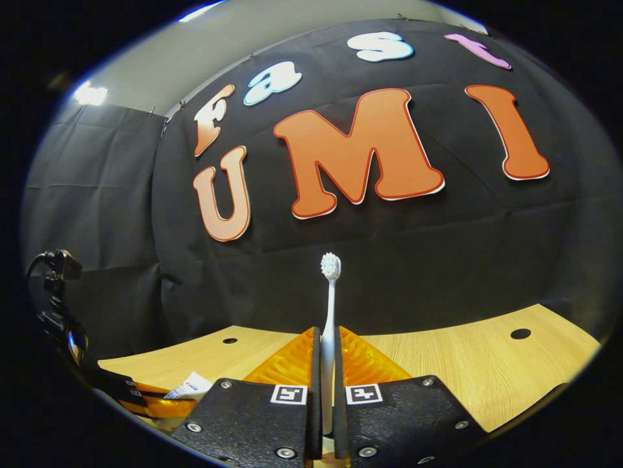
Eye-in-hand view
1. Need depth of pixel x=256, y=105 from the camera. Round it.
~52 cm.
2. Would you say pixel x=193, y=340 is behind pixel x=204, y=283, depth-wise, from the camera's view? Yes or no?
No.
3. Which is closer to the camera if you compare pixel x=466, y=209 and pixel x=348, y=100?
Pixel x=466, y=209.
4. For this image, determine the depth of pixel x=213, y=193. Round it.
~66 cm.
5. Pixel x=450, y=260 is how far from the camera? Round it.
~37 cm.
